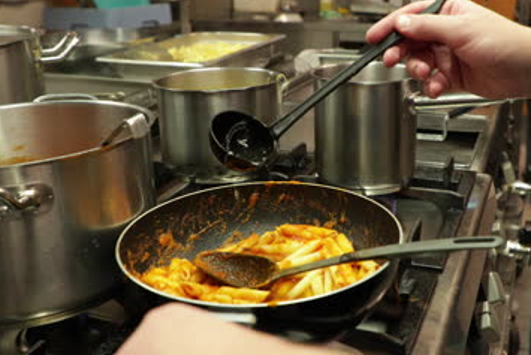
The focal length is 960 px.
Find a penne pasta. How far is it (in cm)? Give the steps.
Position in the image: (283, 255)
Edge pixels: (145, 282), (373, 261)
Apparent size = sqrt((373 - 145)^2 + (282 - 261)^2) = 229 px
True size: about 24.0 cm
Distance = focal length * true size / apparent size = 960 * 24.0 / 229 = 100.6 cm
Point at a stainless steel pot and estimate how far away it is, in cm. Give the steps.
Position in the image: (374, 128)
Edge pixels: (316, 165), (503, 101)
Apparent size = sqrt((503 - 316)^2 + (165 - 101)^2) = 198 px
True size: about 23.9 cm
Distance = focal length * true size / apparent size = 960 * 23.9 / 198 = 115.9 cm
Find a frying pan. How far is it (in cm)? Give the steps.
Position in the image: (264, 216)
Edge pixels: (123, 234), (395, 264)
Apparent size = sqrt((395 - 123)^2 + (264 - 234)^2) = 274 px
True size: about 30.7 cm
Distance = focal length * true size / apparent size = 960 * 30.7 / 274 = 107.6 cm
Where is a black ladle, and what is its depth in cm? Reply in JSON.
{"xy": [261, 138], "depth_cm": 116.3}
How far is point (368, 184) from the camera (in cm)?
117.0
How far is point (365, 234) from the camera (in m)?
1.078
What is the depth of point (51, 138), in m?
1.102
